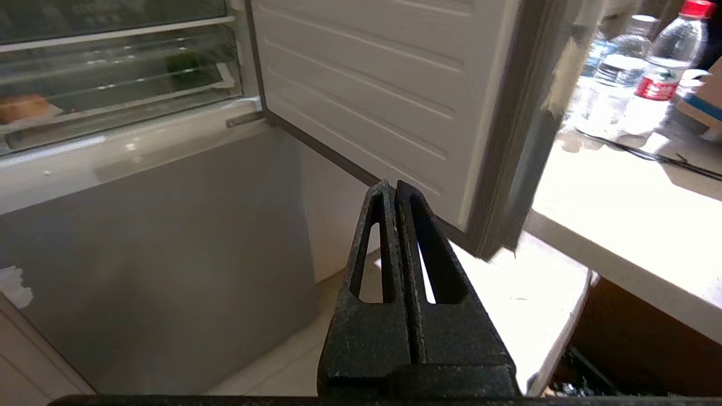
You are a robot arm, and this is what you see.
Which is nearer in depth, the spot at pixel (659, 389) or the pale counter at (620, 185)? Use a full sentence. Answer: Of the two, the spot at pixel (659, 389) and the pale counter at (620, 185), the one nearest the camera is the pale counter at (620, 185).
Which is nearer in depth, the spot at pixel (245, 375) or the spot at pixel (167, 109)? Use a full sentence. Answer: Of the two, the spot at pixel (245, 375) and the spot at pixel (167, 109), the one nearest the camera is the spot at pixel (167, 109).
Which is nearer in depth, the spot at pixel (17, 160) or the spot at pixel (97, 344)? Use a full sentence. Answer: Of the two, the spot at pixel (17, 160) and the spot at pixel (97, 344), the one nearest the camera is the spot at pixel (17, 160).
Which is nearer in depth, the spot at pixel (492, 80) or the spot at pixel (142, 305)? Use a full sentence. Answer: Of the two, the spot at pixel (492, 80) and the spot at pixel (142, 305), the one nearest the camera is the spot at pixel (492, 80).
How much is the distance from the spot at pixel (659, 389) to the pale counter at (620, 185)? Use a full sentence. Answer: The Euclidean distance from the spot at pixel (659, 389) to the pale counter at (620, 185) measures 823 millimetres.
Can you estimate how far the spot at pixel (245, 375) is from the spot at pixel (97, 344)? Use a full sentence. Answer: The distance separating the spot at pixel (97, 344) and the spot at pixel (245, 375) is roughly 484 millimetres.
